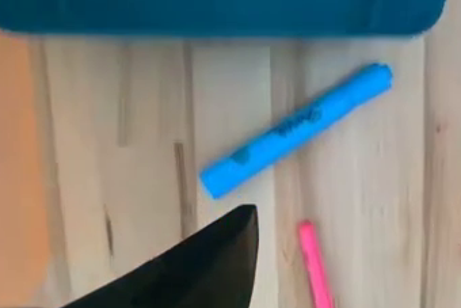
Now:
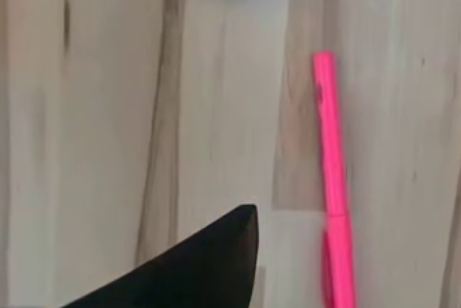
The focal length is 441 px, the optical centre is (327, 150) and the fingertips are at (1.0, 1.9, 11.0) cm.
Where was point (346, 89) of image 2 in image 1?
[325, 244]
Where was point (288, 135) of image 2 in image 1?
[286, 286]
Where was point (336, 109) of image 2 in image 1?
[320, 260]
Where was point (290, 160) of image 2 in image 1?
[290, 304]
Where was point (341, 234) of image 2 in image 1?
out of view
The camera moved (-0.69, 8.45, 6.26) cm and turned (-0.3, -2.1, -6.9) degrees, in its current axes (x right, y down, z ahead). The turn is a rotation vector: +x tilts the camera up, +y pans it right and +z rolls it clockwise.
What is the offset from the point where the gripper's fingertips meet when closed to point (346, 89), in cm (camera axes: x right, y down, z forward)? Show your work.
In image 1: (325, 244)
Lens distortion: small
Corrected for the turn = (325, 244) rotated by (0.3, 2.1, 6.9) degrees = (330, 242)
Parallax in y = 242 − 89 = 153 px
Pixels from centre = 242 − 150 = 92 px
Depth = (focal length × move down − pixels from centre × move ahead) / parallax = (441 × 8.45 − 92 × 6.26) / 153 = (3726.45 − 575.92) / 153 = 3150.53 / 153 = 20.6 cm
Right of the camera = (x − centre x) × depth / focal length = (346 − 327) × 20.6 / 441 = 0.9 cm
Down from the camera = (y − centre y) × depth / focal length = (89 − 150) × 20.6 / 441 = -2.8 cm
Offset = (right, down, depth) − fingertips = (0.9, -2.8, 20.6) − (1.0, 1.9, 11.0) = (-0.1, -4.7, 9.6) cm
Between the fingers? no
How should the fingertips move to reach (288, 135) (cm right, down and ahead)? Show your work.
In image 1: (286, 286)
Lens distortion: small
Corrected for the turn = (286, 286) rotated by (0.3, 2.1, 6.9) degrees = (286, 278)
Parallax in y = 278 − 135 = 143 px
Pixels from centre = 278 − 150 = 128 px
Depth = (focal length × move down − pixels from centre × move ahead) / parallax = (441 × 8.45 − 128 × 6.26) / 143 = (3726.45 − 801.28) / 143 = 2925.17 / 143 = 20.5 cm
Right of the camera = (x − centre x) × depth / focal length = (288 − 327) × 20.5 / 441 = -1.8 cm
Down from the camera = (y − centre y) × depth / focal length = (135 − 150) × 20.5 / 441 = -0.7 cm
Offset = (right, down, depth) − fingertips = (-1.8, -0.7, 20.5) − (1.0, 1.9, 11.0) = (-2.8, -2.6, 9.5) cm
Between the fingers? no
